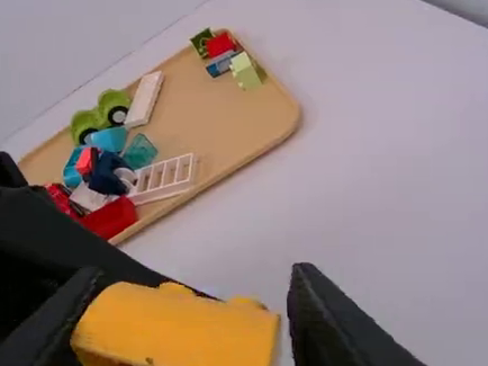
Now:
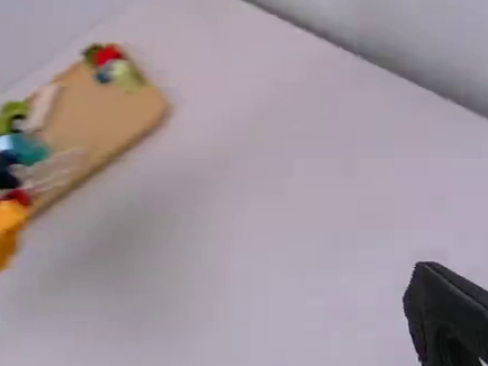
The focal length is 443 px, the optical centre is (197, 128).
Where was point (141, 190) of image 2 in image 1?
[273, 218]
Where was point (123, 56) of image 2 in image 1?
[238, 47]
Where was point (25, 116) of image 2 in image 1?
[126, 108]
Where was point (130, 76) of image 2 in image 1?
[251, 74]
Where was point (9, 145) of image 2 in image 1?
[110, 143]
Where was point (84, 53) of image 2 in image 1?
[192, 40]
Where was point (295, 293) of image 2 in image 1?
out of view
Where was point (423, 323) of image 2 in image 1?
on the gripper
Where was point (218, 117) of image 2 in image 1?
[372, 134]
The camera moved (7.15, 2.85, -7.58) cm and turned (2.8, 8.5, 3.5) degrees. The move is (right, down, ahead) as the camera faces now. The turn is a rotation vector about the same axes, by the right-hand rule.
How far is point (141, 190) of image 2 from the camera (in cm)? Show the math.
Match in image 1: (273, 218)
Lens distortion: small
With the camera's turn undone = (273, 218) rotated by (-2.8, -8.5, -3.5) degrees = (213, 236)
Disparity in x = 213 - 141 = 72 px
Pixels from centre = 213 - 197 = 16 px
Depth = (focal length · move right - pixels from centre · move ahead) / disparity = (443 · 7.15 - 16 · (-7.58)) / 72 = (3167.45 - (-121.28)) / 72 = 3288.73 / 72 = 45.7 cm
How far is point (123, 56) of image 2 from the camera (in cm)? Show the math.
Match in image 1: (238, 47)
Lens distortion: small
With the camera's turn undone = (238, 47) rotated by (-2.8, -8.5, -3.5) degrees = (168, 69)
Disparity in x = 168 - 123 = 45 px
Pixels from centre = 168 - 197 = -29 px
Depth = (focal length · move right - pixels from centre · move ahead) / disparity = (443 · 7.15 - (-29) · (-7.58)) / 45 = (3167.45 - 219.82) / 45 = 2947.63 / 45 = 65.5 cm
